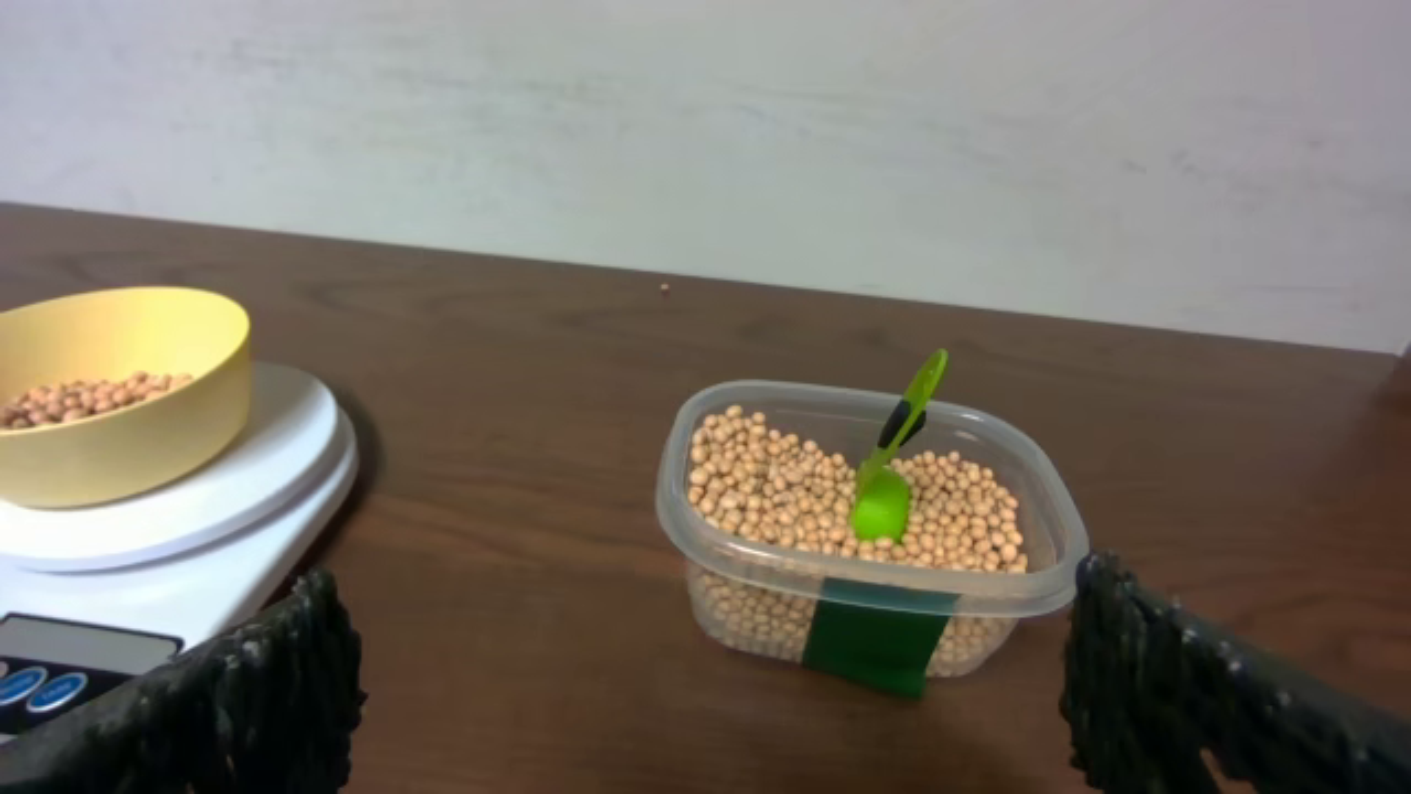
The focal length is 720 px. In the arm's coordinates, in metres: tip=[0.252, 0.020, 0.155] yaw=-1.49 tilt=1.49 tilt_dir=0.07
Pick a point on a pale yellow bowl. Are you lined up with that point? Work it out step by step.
Pale yellow bowl: pixel (155, 329)
Where the gripper would land if lowered vertically: below the picture
Error right in the picture ~ -0.258 m
Error up in the picture ~ 0.246 m
Picture right, in the arm's axes = (cos(yaw), sin(yaw)) = (cos(-1.49), sin(-1.49)) = (0.081, -0.997)
Picture up, in the arm's axes = (-sin(yaw), cos(yaw)) = (0.997, 0.081)
Move = error right * picture right + error up * picture up = -0.258 * (0.081, -0.997) + 0.246 * (0.997, 0.081) = (0.224, 0.277) m
Target = tip + move = (0.252, 0.020) + (0.224, 0.277) = (0.476, 0.297) m
Distance to move = sqrt(0.224**2 + 0.277**2) = 0.356 m
Lined up (within 0.02 m)? 0.356 >= 0.02, so no
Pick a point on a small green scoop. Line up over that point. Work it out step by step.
Small green scoop: pixel (885, 495)
Where the gripper would land if lowered vertically: below the picture
Error right in the picture ~ 0.082 m
Error up in the picture ~ 0.172 m
Picture right, in the arm's axes = (cos(yaw), sin(yaw)) = (cos(-1.49), sin(-1.49)) = (0.081, -0.997)
Picture up, in the arm's axes = (-sin(yaw), cos(yaw)) = (0.997, 0.081)
Move = error right * picture right + error up * picture up = 0.082 * (0.081, -0.997) + 0.172 * (0.997, 0.081) = (0.178, -0.068) m
Target = tip + move = (0.252, 0.020) + (0.178, -0.068) = (0.430, -0.048) m
Distance to move = sqrt(0.178**2 + (-0.068)**2) = 0.191 m
Lined up before the move (within 0.02 m)? 0.191 >= 0.02, so no
